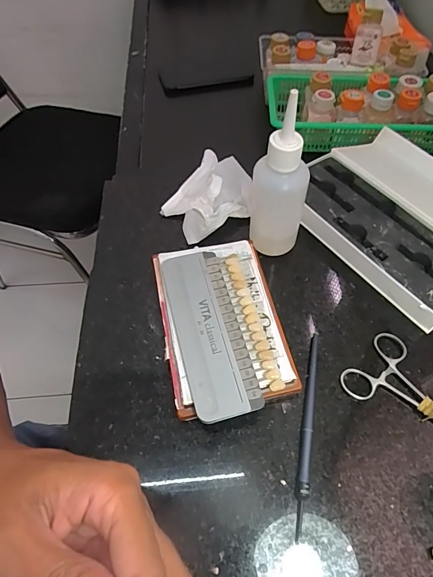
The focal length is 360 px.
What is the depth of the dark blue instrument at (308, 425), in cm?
27.5
